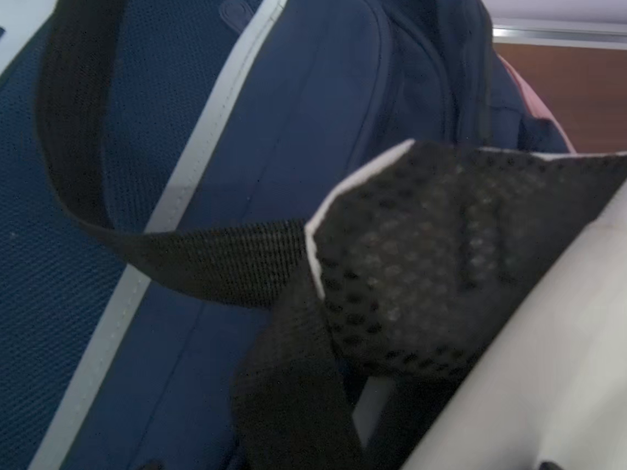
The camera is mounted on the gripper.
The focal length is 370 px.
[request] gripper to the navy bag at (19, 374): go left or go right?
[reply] left
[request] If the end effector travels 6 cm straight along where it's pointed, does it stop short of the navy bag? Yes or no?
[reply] no
